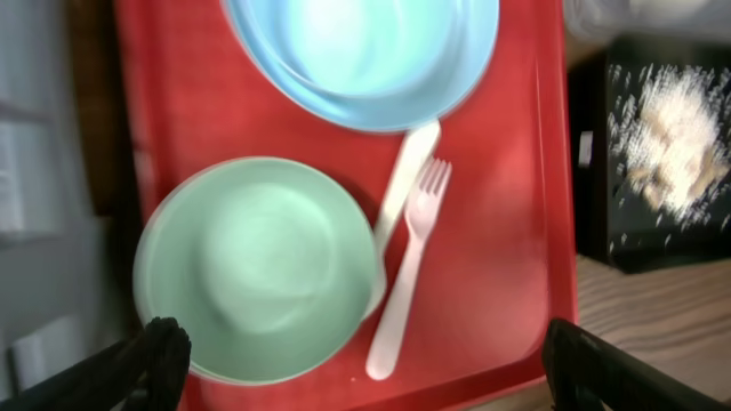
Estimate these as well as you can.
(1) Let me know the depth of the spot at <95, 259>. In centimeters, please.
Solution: about 19.1 centimeters
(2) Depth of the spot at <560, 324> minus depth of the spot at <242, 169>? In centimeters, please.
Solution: about -11.1 centimeters
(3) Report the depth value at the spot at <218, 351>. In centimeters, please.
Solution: about 20.1 centimeters
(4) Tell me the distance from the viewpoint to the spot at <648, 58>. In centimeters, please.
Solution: about 32.2 centimeters
